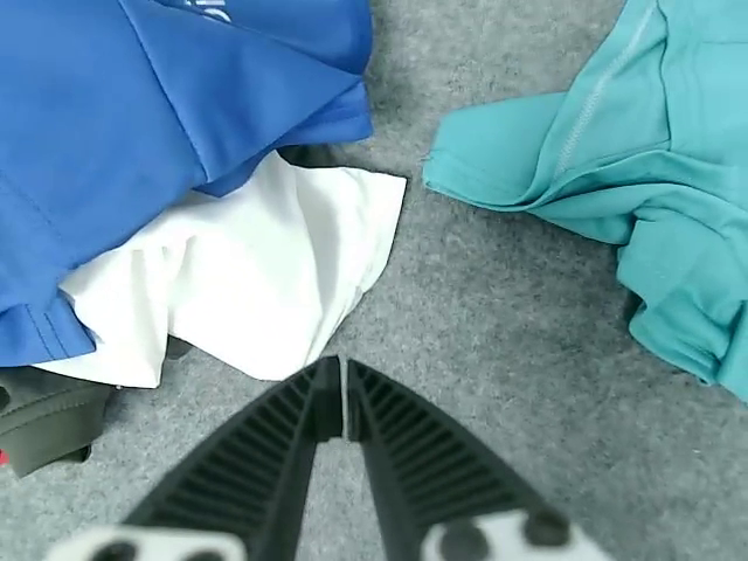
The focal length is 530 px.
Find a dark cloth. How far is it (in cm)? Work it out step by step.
Location: (47, 403)
Edges: (57, 375), (57, 461)
Span in pixels = 461 − 375 = 86 px
Physical span ≈ 3.6 cm
Distance = focal length × physical span ÷ span in pixels = 530 × 3.6 ÷ 86 = 22.2 cm
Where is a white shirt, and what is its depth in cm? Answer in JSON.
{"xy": [258, 282], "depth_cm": 22.2}
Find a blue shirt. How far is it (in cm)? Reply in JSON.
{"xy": [142, 117], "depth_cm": 17.1}
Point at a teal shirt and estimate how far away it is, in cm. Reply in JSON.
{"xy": [655, 175], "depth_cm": 27.3}
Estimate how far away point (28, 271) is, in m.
0.183
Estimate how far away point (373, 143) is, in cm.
30.0
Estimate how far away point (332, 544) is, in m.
0.278
